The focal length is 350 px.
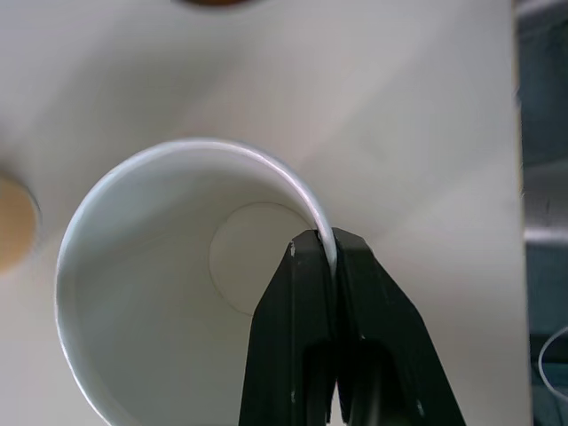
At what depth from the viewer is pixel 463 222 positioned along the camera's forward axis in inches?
7.31

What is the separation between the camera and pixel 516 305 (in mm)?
182

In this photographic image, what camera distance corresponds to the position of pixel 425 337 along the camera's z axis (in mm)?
61

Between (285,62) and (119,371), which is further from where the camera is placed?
(285,62)

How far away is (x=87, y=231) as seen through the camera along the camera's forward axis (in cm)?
8.8

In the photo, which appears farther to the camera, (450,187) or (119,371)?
(450,187)

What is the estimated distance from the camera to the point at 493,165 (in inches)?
7.25

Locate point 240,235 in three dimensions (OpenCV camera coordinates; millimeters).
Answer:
(-20, 10, 161)

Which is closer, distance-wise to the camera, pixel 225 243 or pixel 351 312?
pixel 351 312

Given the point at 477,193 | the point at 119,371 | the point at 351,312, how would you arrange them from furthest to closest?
1. the point at 477,193
2. the point at 119,371
3. the point at 351,312

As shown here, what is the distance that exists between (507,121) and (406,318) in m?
0.169

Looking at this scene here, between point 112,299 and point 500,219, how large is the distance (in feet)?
0.608

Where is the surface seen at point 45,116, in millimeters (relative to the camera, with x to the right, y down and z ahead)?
(-149, -61, 216)

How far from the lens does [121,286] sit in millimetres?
101

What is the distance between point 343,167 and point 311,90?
0.154ft

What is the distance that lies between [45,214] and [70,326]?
0.161 m

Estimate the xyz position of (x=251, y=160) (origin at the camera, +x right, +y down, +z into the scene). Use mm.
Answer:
(-7, -12, 79)

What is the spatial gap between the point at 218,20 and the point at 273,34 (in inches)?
1.33

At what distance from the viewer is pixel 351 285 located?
2.63 inches

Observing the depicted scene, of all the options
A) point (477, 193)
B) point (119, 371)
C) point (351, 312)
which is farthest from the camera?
point (477, 193)

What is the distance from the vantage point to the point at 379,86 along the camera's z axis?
0.193 meters

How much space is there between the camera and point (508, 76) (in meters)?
0.184

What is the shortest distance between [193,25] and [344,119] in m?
0.106
